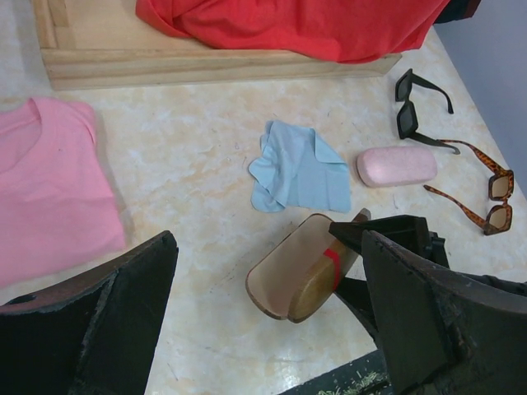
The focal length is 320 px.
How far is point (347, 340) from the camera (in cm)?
40.7
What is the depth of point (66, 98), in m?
0.389
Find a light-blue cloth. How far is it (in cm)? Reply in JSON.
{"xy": [299, 170], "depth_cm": 47.6}
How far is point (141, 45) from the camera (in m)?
0.451
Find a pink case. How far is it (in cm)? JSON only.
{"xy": [389, 166], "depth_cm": 49.7}
